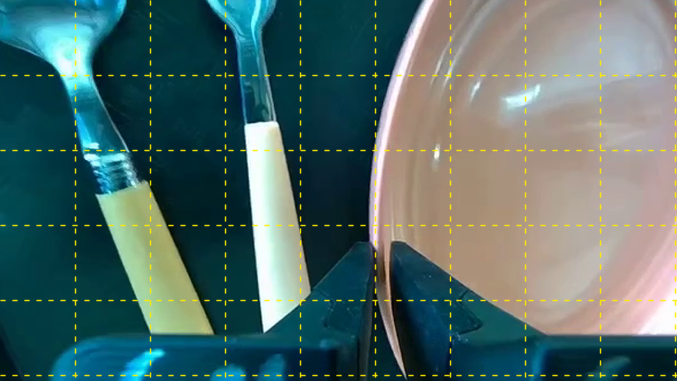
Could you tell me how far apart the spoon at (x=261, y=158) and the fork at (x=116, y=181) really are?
41 mm
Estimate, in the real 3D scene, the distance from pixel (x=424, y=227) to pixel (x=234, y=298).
72 mm
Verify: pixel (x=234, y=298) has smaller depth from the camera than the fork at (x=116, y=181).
No
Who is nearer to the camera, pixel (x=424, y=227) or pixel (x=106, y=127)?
Pixel (x=106, y=127)
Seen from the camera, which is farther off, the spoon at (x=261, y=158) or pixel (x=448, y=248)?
Pixel (x=448, y=248)
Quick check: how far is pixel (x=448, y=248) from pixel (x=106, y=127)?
119 mm
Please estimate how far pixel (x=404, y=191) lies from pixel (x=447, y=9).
60 mm
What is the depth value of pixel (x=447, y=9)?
117 mm
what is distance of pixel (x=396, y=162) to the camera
124 mm
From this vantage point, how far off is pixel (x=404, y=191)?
128 mm
